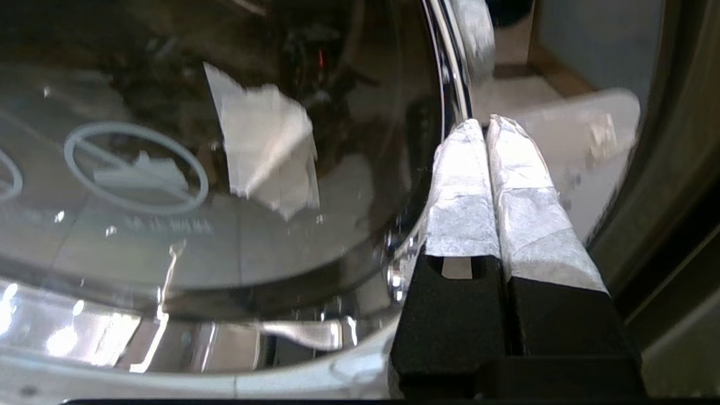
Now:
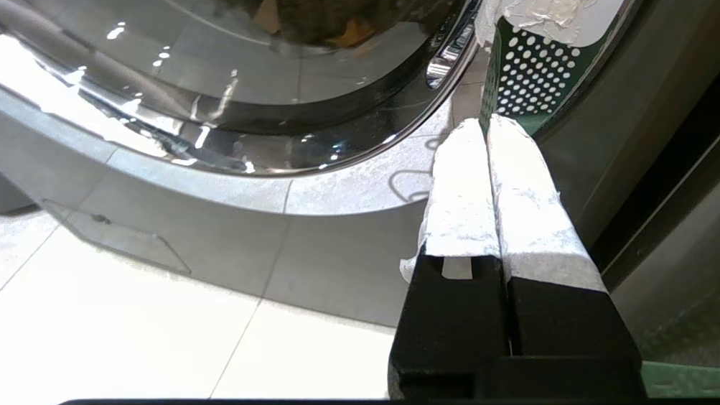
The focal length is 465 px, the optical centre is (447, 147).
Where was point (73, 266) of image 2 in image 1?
out of view
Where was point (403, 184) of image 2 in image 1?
[371, 353]
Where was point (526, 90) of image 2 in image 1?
hidden
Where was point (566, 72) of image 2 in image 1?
hidden
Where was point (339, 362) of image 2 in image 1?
out of view
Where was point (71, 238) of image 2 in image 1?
out of view
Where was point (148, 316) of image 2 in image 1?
out of view
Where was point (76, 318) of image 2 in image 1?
out of view
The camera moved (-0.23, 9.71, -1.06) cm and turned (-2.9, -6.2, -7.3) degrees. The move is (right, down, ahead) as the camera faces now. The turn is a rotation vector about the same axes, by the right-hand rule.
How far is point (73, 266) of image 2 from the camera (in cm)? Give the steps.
In image 1: out of view, so can't triangulate
Depth ≈ 66.3 cm
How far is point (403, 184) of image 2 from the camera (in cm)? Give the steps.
In image 1: (371, 353)
Lens distortion: small
Without the rotation = (371, 353) rotated by (2.9, 6.2, 7.3) degrees = (400, 315)
Disparity in y = 315 − 184 = 131 px
Pixels from centre = 315 − 147 = 168 px
Depth = (focal length × move down − pixels from centre × move ahead) / disparity = (465 × 9.71 − 168 × (-1.06)) / 131 = (4515.15 − (-178.08)) / 131 = 4693.23 / 131 = 35.8 cm
